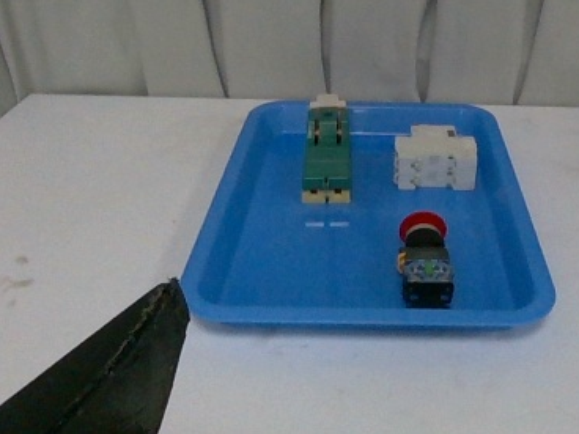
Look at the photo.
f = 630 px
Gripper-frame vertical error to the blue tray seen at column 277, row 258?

Down by 255 mm

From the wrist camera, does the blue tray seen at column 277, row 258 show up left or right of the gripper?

Left

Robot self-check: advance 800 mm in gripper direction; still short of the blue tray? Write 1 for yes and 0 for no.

0

